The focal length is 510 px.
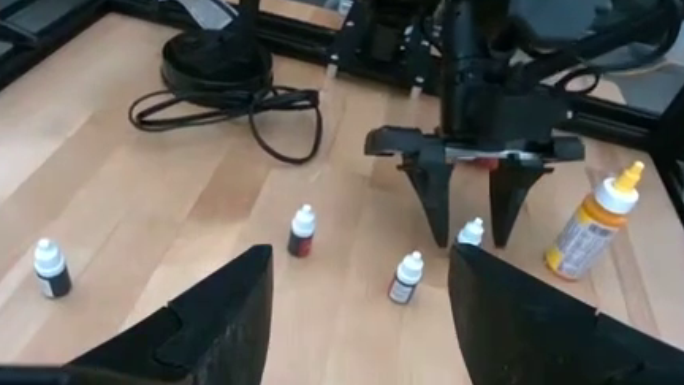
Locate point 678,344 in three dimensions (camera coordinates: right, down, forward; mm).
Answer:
(273, 124, 439)

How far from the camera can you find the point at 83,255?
0.373 meters

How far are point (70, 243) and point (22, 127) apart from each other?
0.519ft

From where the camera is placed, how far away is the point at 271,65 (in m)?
0.580

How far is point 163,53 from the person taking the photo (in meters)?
0.557

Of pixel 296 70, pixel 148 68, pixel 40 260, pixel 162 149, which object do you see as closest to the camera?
pixel 40 260

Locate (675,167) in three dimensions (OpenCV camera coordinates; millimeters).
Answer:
(400, -31, 643)

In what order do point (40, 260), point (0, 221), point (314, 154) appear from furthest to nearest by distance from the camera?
point (314, 154), point (0, 221), point (40, 260)

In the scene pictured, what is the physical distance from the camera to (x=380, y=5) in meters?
0.600

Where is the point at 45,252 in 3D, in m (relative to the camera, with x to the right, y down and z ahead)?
(-0.193, 0.039, 0.319)

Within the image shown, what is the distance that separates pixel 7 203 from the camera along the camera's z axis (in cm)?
39.1

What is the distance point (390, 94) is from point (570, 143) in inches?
9.98

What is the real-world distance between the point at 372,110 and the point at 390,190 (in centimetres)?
14.0

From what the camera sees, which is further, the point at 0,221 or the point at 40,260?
the point at 0,221

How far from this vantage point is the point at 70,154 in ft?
1.464

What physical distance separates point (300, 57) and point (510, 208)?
34.3 cm

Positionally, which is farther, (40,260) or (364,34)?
(364,34)

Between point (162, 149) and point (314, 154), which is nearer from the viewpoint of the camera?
point (162, 149)

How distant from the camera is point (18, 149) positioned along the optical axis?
17.19 inches

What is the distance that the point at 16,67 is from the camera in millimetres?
506

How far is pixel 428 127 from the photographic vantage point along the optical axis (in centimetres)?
60.4

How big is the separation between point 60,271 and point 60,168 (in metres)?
0.136

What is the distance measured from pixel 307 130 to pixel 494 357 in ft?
1.549
